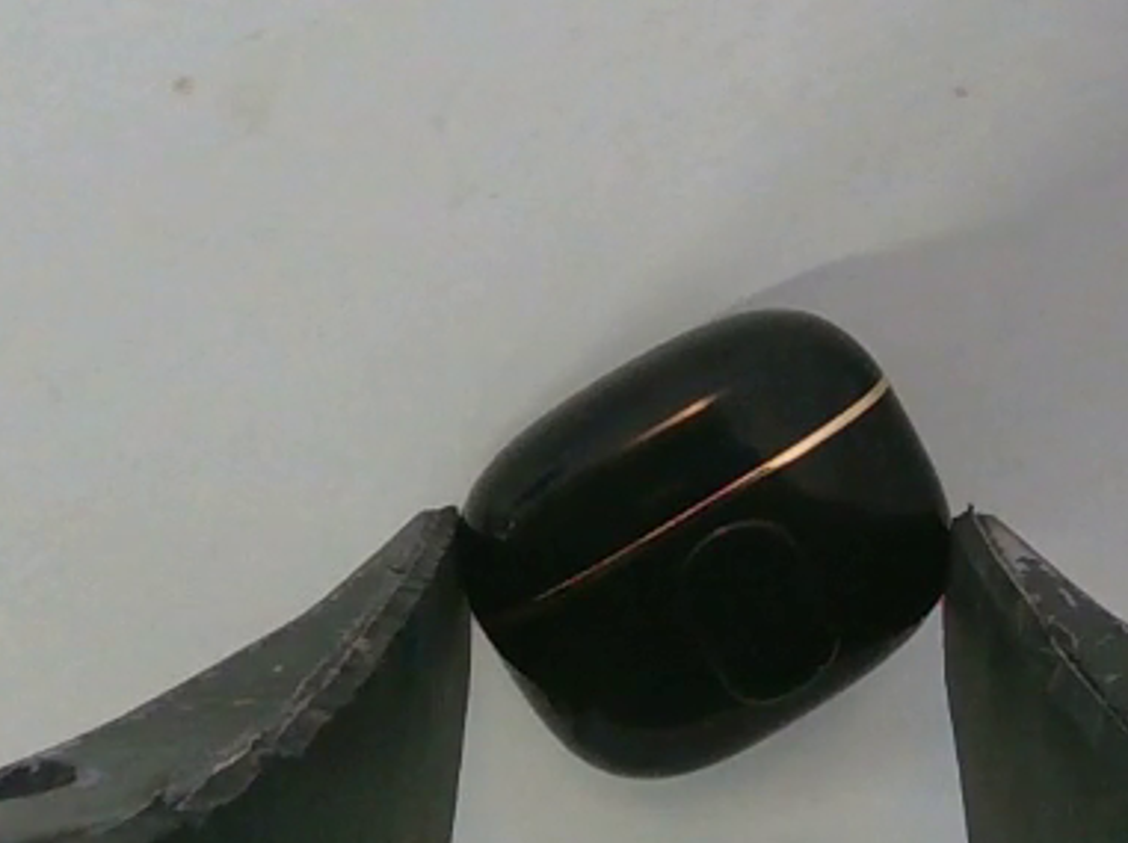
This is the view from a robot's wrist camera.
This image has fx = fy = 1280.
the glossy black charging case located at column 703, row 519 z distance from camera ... 13 cm
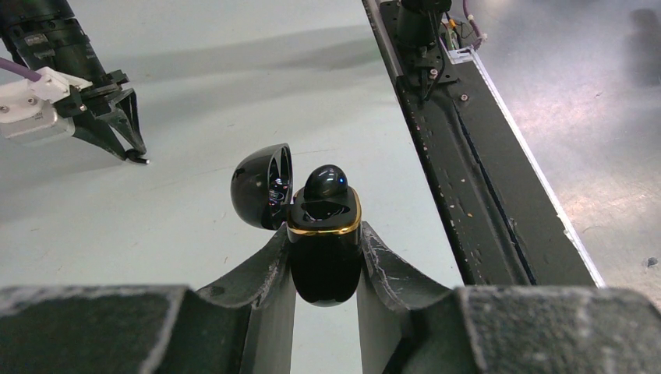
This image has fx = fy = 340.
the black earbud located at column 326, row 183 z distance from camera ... 11 cm
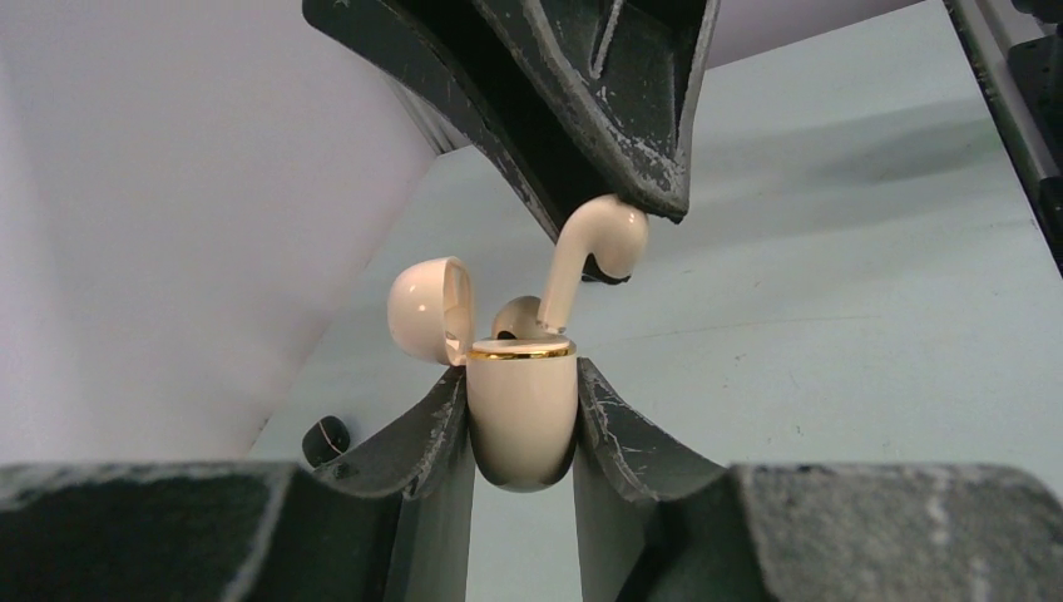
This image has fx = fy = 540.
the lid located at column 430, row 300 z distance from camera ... 10 cm
